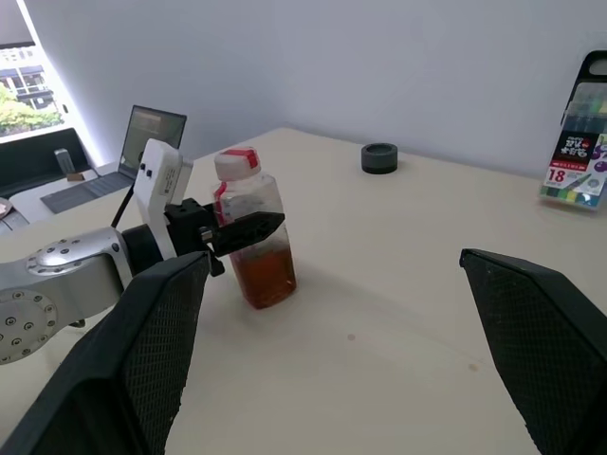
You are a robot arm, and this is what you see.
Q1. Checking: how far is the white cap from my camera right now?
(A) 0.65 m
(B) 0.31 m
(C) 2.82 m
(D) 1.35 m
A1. B

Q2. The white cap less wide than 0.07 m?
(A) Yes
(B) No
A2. A

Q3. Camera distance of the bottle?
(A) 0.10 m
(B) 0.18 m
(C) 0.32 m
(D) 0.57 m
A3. C

